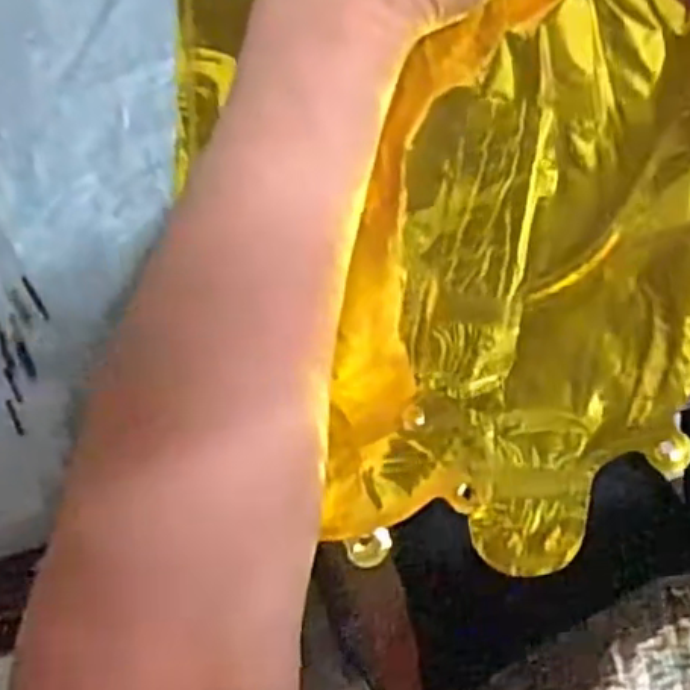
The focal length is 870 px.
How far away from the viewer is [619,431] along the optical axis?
0.296m

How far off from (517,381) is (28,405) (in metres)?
0.192

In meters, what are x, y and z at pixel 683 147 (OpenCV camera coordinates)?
(0.124, -0.072, 0.310)

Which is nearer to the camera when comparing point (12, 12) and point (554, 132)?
point (554, 132)

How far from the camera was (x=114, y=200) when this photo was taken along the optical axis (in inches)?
14.50

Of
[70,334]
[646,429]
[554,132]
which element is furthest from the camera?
[70,334]

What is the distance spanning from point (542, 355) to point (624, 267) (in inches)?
1.74

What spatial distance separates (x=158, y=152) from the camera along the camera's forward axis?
36.9 centimetres

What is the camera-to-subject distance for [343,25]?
0.998 ft

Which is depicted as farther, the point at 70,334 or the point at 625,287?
the point at 70,334

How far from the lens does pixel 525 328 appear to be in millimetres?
318

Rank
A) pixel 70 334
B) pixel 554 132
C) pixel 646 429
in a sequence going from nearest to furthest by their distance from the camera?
pixel 646 429 → pixel 554 132 → pixel 70 334

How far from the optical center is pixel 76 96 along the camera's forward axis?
0.376 m

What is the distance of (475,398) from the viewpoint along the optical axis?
31.4 cm

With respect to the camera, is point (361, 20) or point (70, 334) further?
point (70, 334)

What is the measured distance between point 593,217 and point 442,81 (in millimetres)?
82

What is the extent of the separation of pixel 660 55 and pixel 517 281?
0.098 metres

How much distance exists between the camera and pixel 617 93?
322mm

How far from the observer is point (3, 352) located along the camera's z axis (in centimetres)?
36.3

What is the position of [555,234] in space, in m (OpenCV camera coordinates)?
(0.080, -0.041, 0.322)

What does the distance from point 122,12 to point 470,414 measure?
213 millimetres

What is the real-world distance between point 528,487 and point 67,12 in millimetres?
262

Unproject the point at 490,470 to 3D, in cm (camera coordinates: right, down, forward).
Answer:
(5.3, 4.5, 30.4)
